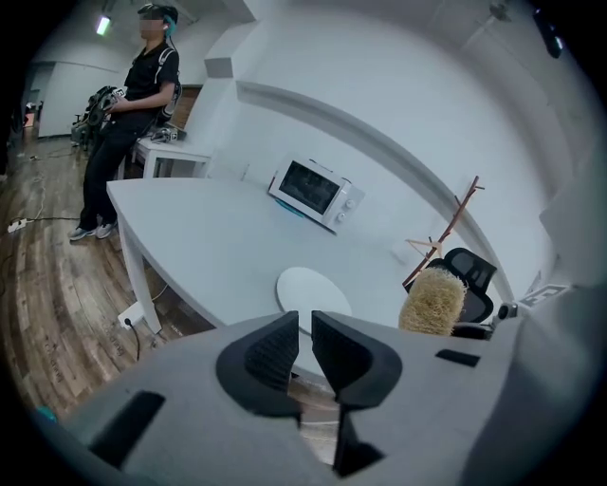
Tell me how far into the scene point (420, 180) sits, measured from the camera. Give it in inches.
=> 36.3 inches
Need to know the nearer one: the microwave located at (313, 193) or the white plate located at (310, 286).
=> the white plate
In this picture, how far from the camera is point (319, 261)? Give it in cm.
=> 39.1 centimetres
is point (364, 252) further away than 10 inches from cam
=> yes
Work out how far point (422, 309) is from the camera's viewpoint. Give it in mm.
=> 121 millimetres
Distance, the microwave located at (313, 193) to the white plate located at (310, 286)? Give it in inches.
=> 20.6 inches
